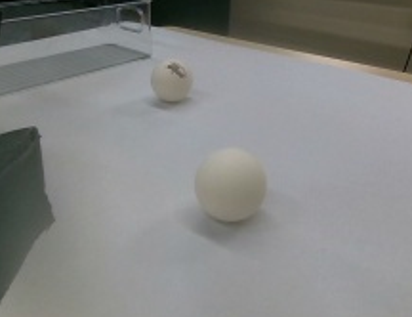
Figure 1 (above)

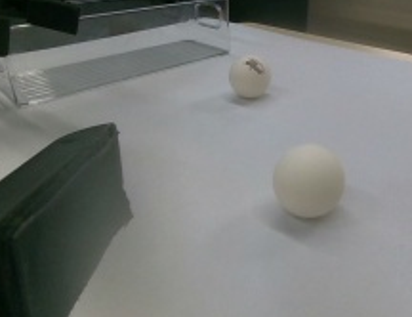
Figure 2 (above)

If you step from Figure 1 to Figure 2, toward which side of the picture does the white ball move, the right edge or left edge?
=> right edge
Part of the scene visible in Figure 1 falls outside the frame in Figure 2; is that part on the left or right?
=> right
